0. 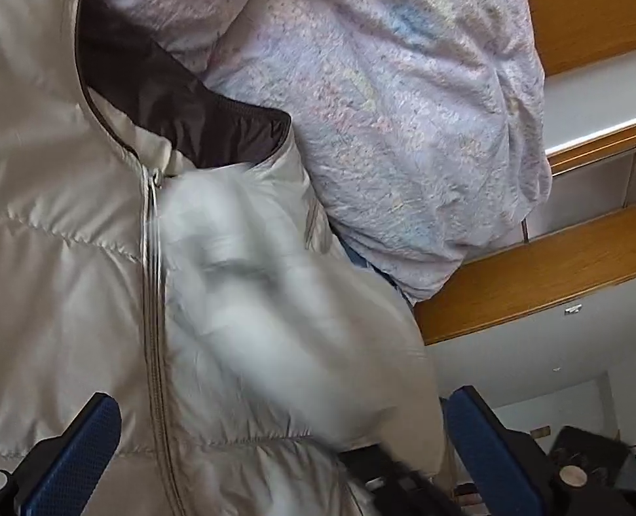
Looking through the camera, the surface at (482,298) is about 154.6 cm away.
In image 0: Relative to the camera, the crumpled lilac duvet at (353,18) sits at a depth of 30.6 cm.
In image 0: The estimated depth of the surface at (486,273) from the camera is 157.1 cm.
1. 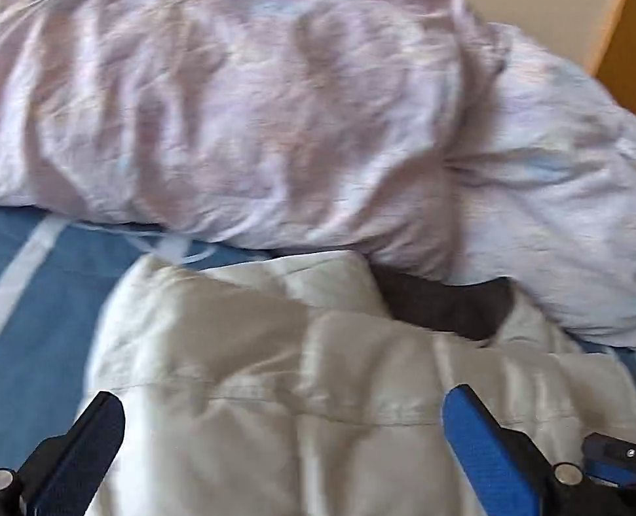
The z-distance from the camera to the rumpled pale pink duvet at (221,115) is 32.7 cm.
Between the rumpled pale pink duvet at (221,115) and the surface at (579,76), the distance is 41.4 cm.
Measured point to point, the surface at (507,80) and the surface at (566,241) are 20.1 cm apart.
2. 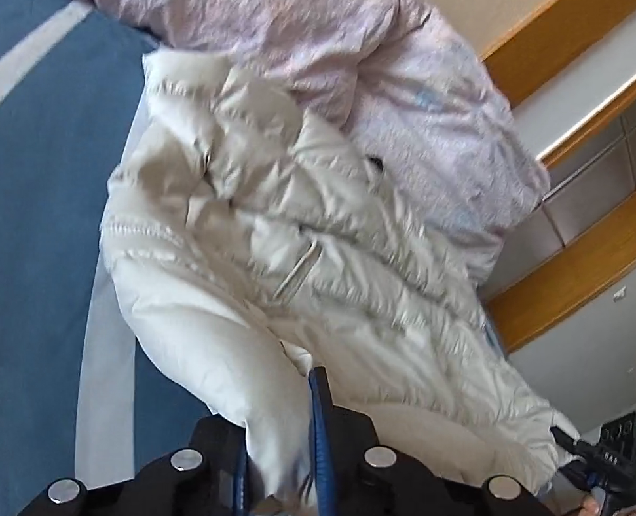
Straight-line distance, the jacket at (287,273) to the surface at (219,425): 16.9 cm.
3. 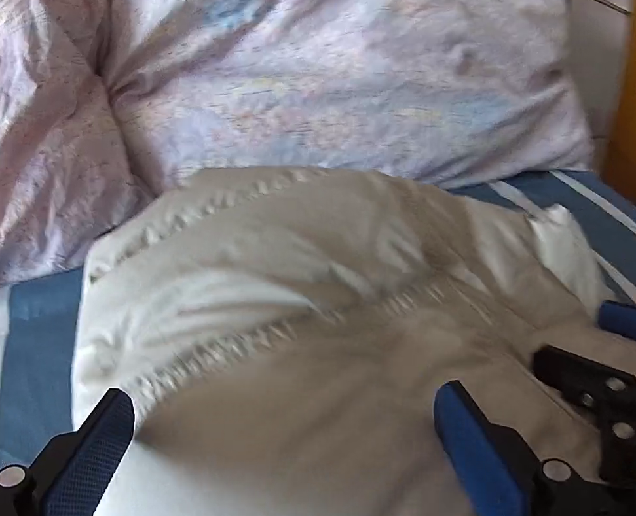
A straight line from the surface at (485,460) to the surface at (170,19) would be 35.8 cm long.
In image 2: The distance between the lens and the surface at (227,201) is 26.5 cm.
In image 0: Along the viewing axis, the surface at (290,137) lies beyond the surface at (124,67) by 11.2 cm.
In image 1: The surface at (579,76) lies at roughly 37.6 cm from the camera.
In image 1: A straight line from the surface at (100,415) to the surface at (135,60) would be 32.7 cm long.
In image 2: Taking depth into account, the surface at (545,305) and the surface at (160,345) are 189.6 cm apart.
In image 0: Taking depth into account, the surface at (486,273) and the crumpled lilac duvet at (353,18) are 145.3 cm apart.
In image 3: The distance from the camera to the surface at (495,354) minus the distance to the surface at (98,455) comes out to 6.1 cm.
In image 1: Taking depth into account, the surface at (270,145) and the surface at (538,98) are 30.7 cm apart.
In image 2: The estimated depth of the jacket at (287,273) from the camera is 25.7 cm.
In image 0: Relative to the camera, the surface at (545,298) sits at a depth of 140.2 cm.
